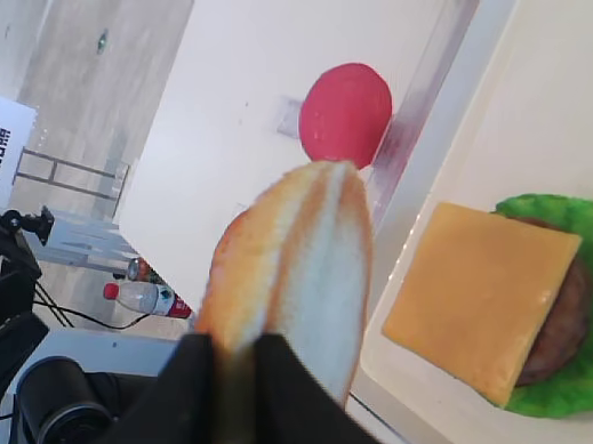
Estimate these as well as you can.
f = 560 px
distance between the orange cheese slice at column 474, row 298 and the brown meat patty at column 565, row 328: 4.4cm
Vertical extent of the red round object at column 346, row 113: 7.7cm
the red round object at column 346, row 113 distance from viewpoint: 39.4cm
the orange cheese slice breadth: 8.1cm
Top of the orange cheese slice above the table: 5.0cm
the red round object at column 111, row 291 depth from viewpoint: 113.2cm
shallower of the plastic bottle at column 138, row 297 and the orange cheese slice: the orange cheese slice
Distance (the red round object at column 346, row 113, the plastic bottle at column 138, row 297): 83.9cm
